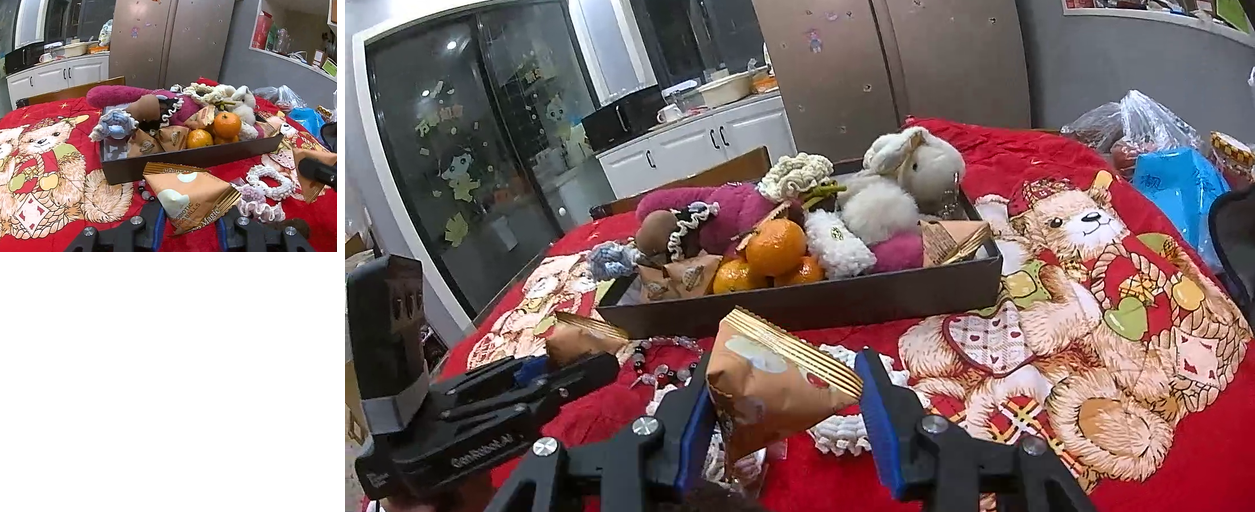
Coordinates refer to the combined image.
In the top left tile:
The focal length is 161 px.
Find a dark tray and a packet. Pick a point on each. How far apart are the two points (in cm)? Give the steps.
Dark tray: pixel (192, 157), depth ≈ 20.1 cm
Packet: pixel (192, 196), depth ≈ 8.7 cm
Difference in the image plane ≈ 1.5 cm
Depth difference = 20.1 - 8.7 = 11.4 cm
Distance = √(difference in the image plane² + depth difference²) = √(1.5² + 11.4²) = 11.5 cm
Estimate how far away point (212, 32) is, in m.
1.006
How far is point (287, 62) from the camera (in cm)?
70.8
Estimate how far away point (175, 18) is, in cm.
86.4
